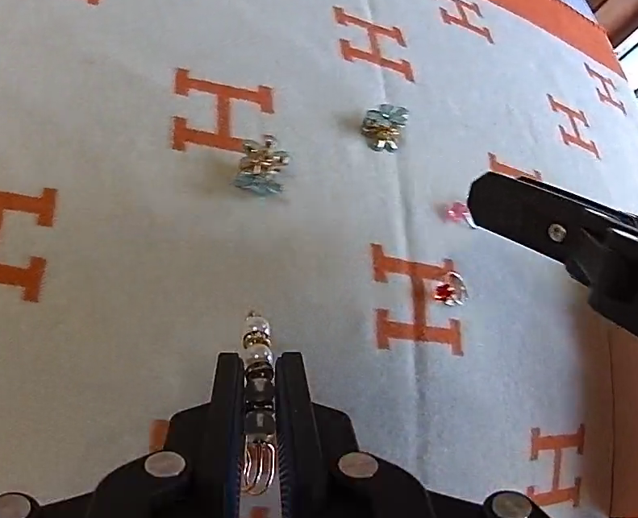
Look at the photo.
point (99,413) observed depth (centimetres): 14.6
range to point (399,318) (centimetres): 20.4
depth at point (332,413) (centimetres): 9.9
est. distance point (332,413) to point (42,472) (centimetres): 10.3
estimated depth of point (580,513) (centimetres): 21.3
depth at point (282,442) (centimetres): 9.0
point (42,472) camera range (centimetres): 13.1
3D distance between point (402,224) and point (399,318) (centimetres): 4.4
